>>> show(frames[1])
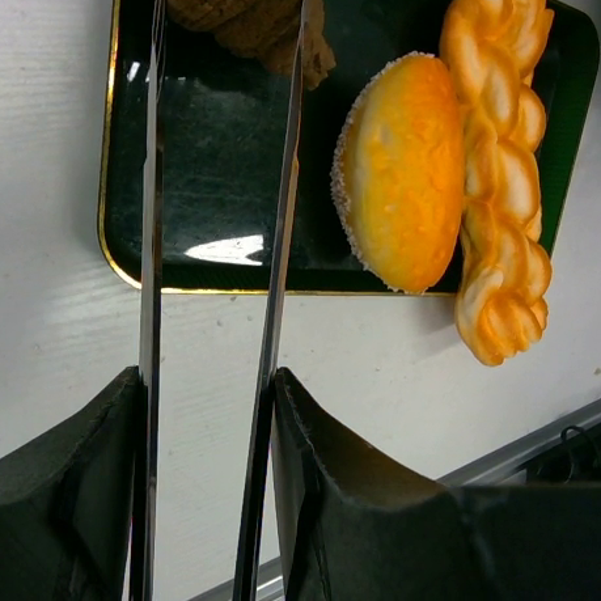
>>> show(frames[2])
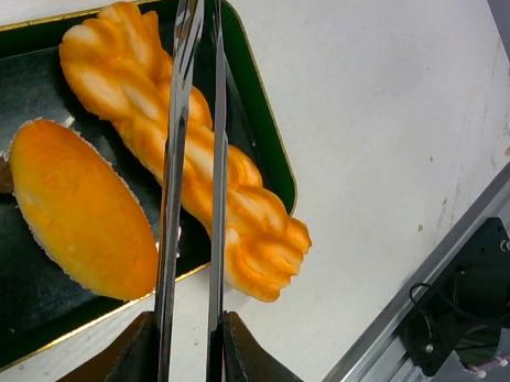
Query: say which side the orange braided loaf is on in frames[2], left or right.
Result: Left
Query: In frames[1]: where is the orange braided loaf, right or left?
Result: Right
